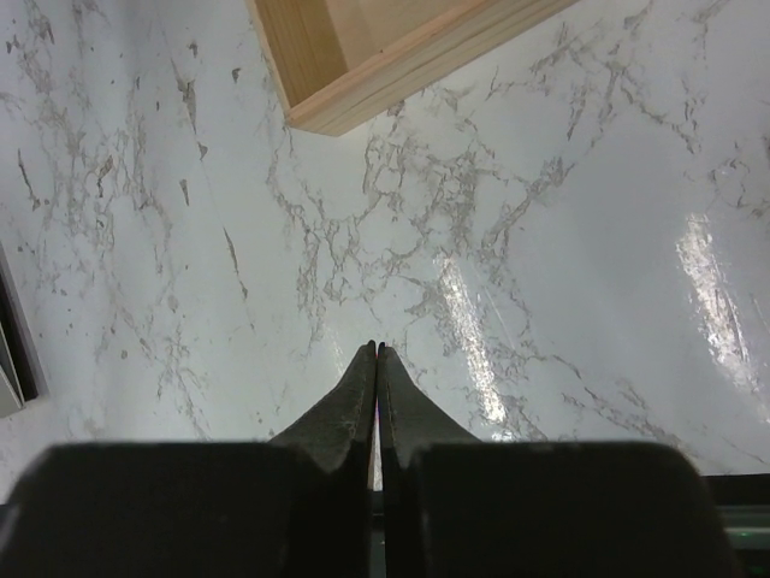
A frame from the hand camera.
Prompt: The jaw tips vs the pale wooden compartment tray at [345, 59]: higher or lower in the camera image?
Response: lower

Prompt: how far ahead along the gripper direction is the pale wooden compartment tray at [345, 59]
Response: 20.1cm

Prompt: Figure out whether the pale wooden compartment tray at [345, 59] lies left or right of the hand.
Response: left

